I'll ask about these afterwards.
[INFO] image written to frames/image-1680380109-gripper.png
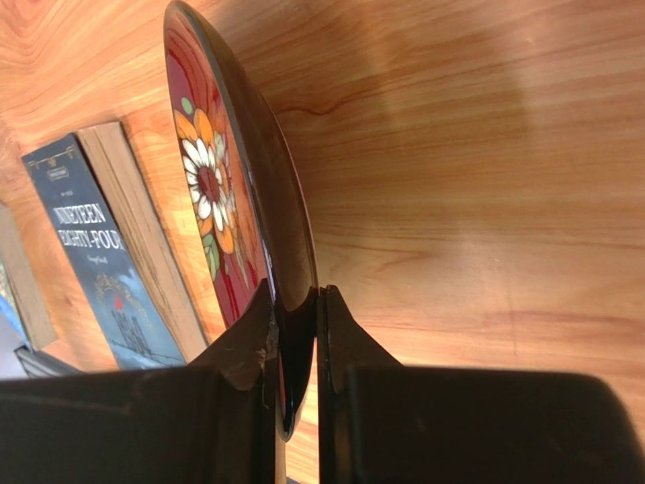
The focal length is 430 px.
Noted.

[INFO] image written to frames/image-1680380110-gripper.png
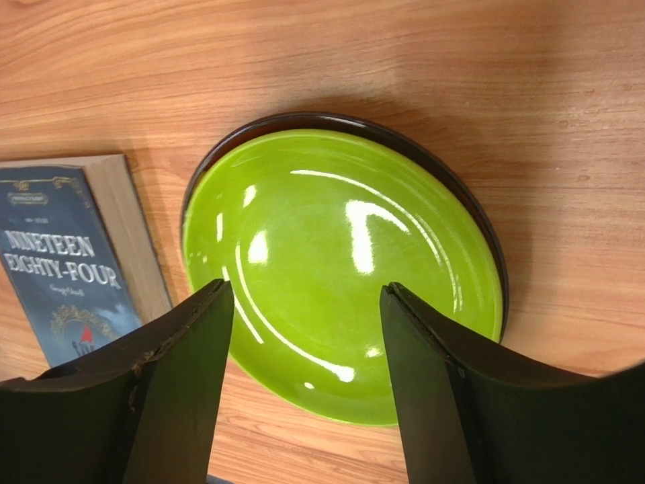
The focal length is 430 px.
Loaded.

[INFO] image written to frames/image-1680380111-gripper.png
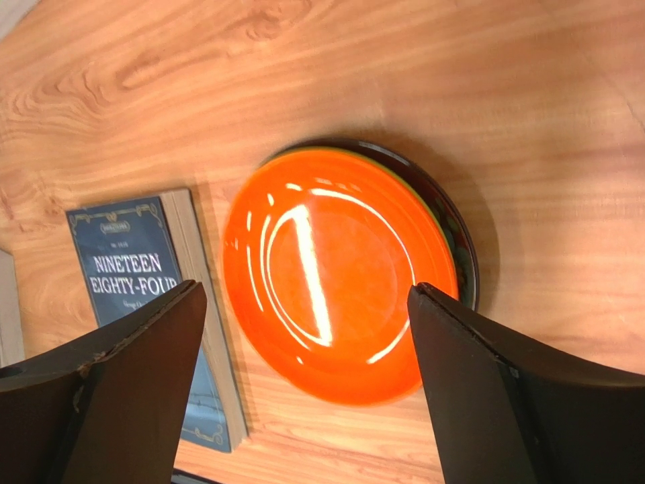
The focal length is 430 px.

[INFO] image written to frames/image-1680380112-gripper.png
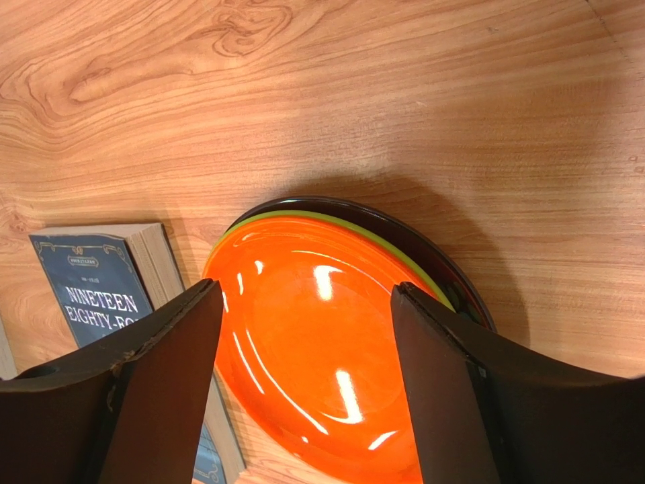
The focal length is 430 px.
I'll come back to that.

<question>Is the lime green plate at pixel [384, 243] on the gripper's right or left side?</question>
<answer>right</answer>
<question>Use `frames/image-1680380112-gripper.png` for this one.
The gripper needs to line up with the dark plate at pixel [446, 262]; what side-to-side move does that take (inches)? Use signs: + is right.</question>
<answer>+2.2</answer>
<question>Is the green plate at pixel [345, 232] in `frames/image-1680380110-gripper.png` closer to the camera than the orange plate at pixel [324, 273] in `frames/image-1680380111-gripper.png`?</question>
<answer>Yes.</answer>
